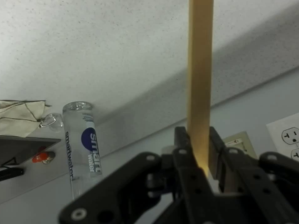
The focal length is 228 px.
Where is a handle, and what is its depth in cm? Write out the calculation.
Position in the image: (200, 62)
Edges: (187, 87), (210, 88)
Size in pixels = √((210 - 187)² + (88 - 87)²) = 23 px
Physical size ≈ 1.4 cm
Depth = focal length × physical size / size in pixels = 228 × 1.4 / 23 = 13.9 cm
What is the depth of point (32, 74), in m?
0.44
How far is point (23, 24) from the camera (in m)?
0.33
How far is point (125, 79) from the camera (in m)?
0.54
